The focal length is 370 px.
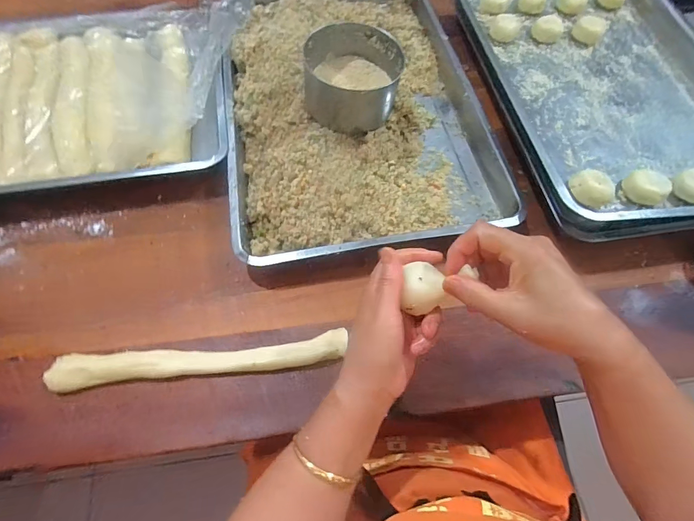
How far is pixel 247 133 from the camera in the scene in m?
0.568

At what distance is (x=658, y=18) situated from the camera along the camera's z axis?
700mm

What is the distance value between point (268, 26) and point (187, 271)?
16.72 inches

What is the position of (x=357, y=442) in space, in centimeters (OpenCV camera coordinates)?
(0.9, 14.8, 30.2)

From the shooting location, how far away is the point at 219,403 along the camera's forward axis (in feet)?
1.404

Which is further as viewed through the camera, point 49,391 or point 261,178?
point 261,178

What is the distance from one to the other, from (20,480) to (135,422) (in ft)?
2.582

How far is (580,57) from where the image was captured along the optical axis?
666 mm

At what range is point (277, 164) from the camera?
50.9 cm

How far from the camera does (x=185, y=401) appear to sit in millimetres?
433

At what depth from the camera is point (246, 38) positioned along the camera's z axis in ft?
2.017

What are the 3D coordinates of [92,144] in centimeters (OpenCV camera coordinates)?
(-38.0, -17.3, 55.6)

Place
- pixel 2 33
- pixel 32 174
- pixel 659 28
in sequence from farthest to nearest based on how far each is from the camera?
pixel 659 28 > pixel 2 33 > pixel 32 174

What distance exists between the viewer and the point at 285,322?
0.474 m

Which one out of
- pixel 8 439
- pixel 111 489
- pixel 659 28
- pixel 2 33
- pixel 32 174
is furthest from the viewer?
pixel 111 489

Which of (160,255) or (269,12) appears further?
(269,12)

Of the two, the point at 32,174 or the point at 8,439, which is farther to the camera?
the point at 32,174

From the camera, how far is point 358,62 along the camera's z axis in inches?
22.64

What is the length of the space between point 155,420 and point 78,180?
33.2 cm

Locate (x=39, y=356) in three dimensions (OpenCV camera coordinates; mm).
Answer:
(-365, 114, 442)

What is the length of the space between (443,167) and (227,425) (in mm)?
463

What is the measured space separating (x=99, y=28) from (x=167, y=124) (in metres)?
0.266

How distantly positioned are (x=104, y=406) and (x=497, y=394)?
1.490 feet
